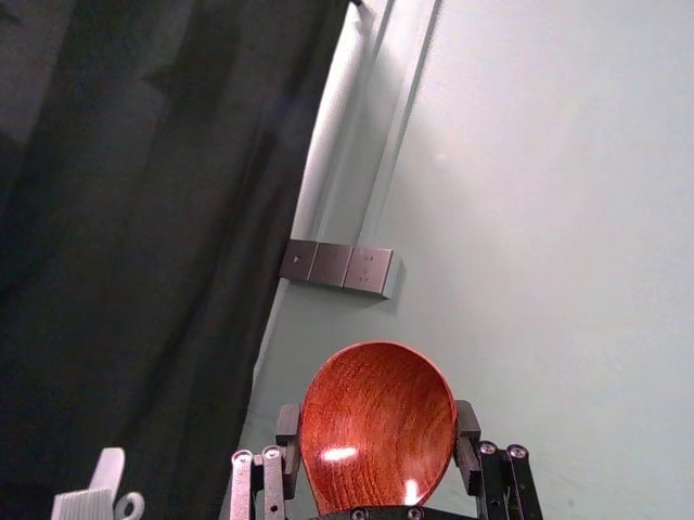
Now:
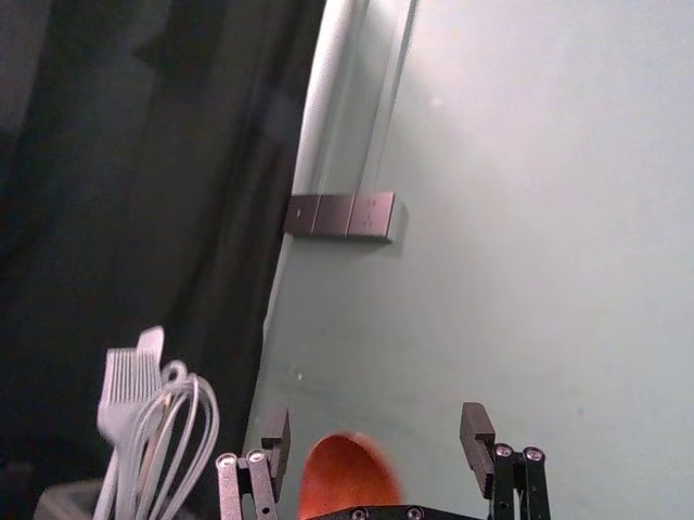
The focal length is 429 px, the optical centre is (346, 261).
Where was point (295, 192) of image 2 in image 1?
[294, 236]
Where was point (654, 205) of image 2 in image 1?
[656, 290]
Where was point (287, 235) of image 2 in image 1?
[283, 281]
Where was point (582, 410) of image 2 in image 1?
[572, 500]
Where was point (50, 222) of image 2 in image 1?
[42, 266]
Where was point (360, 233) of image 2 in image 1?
[356, 287]
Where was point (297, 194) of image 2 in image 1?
[296, 239]
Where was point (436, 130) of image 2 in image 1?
[438, 187]
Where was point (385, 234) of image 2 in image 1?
[381, 291]
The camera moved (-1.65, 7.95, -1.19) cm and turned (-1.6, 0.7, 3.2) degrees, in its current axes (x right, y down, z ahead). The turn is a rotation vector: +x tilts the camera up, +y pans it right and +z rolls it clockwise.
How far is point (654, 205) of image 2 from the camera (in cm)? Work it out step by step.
Match in image 1: (656, 290)
Lens distortion: small
Corrected for the turn = (656, 290) rotated by (1.6, -0.7, -3.2) degrees = (649, 261)
Shift in y = 261 - 205 = 56 px
Pixels from centre = 261 - 261 = 0 px
Depth = (focal length · move down - pixels from centre · move ahead) / shift = (429 · 7.95 - 0 · (-1.19)) / 56 = (3410.55 - 0) / 56 = 3410.55 / 56 = 60.9 cm
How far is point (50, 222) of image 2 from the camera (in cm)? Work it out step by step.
Match in image 1: (42, 266)
Lens distortion: small
Corrected for the turn = (42, 266) rotated by (1.6, -0.7, -3.2) degrees = (35, 271)
Shift in y = 271 - 222 = 49 px
Pixels from centre = 271 - 261 = 10 px
Depth = (focal length · move down - pixels from centre · move ahead) / shift = (429 · 7.95 - 10 · (-1.19)) / 49 = (3410.55 - (-11.9)) / 49 = 3422.45 / 49 = 69.8 cm
